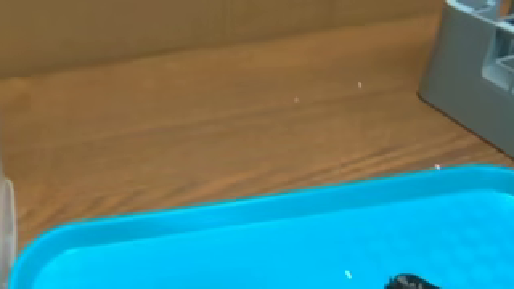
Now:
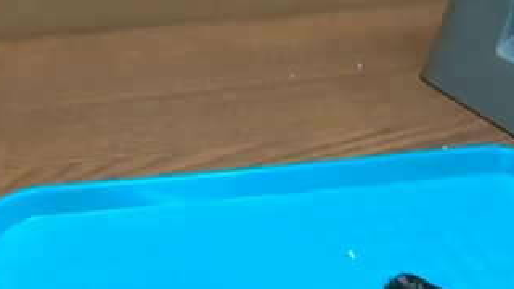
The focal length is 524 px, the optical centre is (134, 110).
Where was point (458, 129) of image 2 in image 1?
[450, 146]
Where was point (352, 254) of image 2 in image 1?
[353, 274]
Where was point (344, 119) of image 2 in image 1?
[344, 142]
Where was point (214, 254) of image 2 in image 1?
[228, 278]
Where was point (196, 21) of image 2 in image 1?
[207, 46]
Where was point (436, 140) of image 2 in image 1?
[429, 159]
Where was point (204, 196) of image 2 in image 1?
[218, 224]
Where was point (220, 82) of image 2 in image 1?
[230, 109]
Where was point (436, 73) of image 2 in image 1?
[430, 91]
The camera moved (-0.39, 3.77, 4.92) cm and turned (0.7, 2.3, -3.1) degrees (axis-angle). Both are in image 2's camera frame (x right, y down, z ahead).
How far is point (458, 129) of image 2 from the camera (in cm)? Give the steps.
In image 1: (450, 146)
Lens distortion: small
With the camera's turn undone = (450, 146) rotated by (-0.7, -2.3, 3.1) degrees = (420, 168)
Shift in y = 168 - 129 = 39 px
Pixels from centre = 168 - 110 = 58 px
Depth = (focal length × move down - pixels from centre × move ahead) / shift = (524 × 3.77 - 58 × 4.92) / 39 = (1975.48 - 285.36) / 39 = 1690.12 / 39 = 43.3 cm
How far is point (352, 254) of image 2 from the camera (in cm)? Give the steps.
In image 1: (353, 274)
Lens distortion: small
With the camera's turn undone = (353, 274) rotated by (-0.7, -2.3, 3.1) degrees = (320, 289)
Shift in y = 289 - 254 = 35 px
Pixels from centre = 289 - 110 = 179 px
Depth = (focal length × move down - pixels from centre × move ahead) / shift = (524 × 3.77 - 179 × 4.92) / 35 = (1975.48 - 880.68) / 35 = 1094.8 / 35 = 31.3 cm
